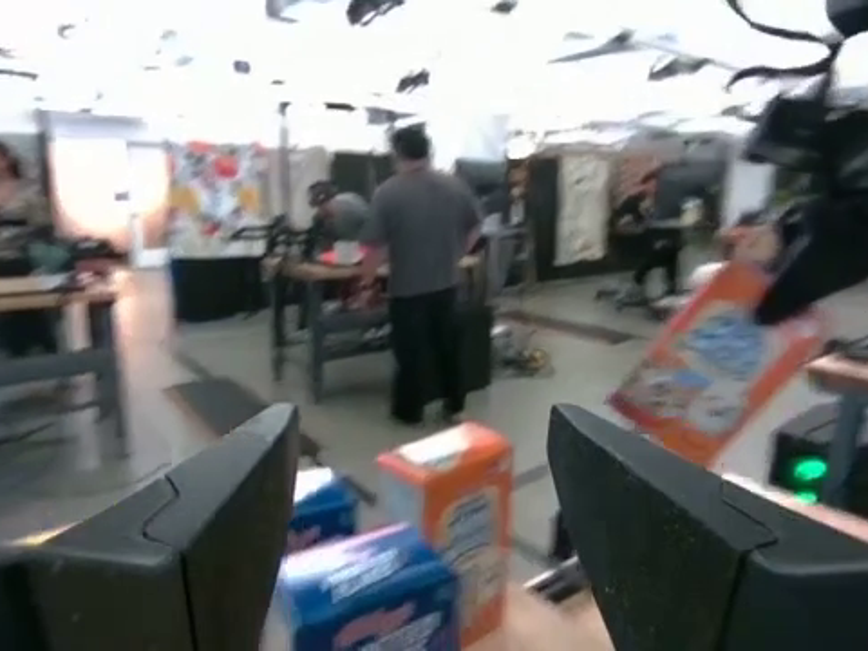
Is the orange box at [722, 362]'s pixel x-coordinate less than half the image width?
A: no
B: yes
=> A: no
For a person standing where the camera is and facing the same way, which hand, right or left, is farther from the orange box at [722, 362]?
A: left
B: right
=> A: left
